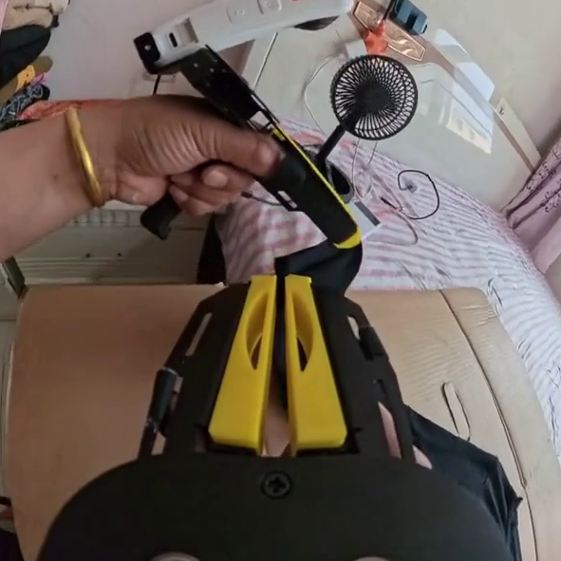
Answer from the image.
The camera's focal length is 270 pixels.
### Measure how far point (320, 113) and point (394, 155) are from each other. Report lengths in mm. Roughly is fine.
Roughly 413 millimeters.

### Which of these two is further from the camera: point (320, 113), point (481, 246)?
Point (481, 246).

### nearer the camera? point (451, 411) or point (394, 155)
Point (451, 411).

### Need to know the nearer one: point (127, 252) or point (364, 431).
Point (364, 431).

### Estimate the camera's range to point (455, 326). Report lengths in mm. Roughly is fine.
Roughly 548 millimeters.

### In the actual world, point (127, 252) is how far from point (481, 246)? Report lengths in mm. Roughly is fine.
Roughly 1384 millimeters.

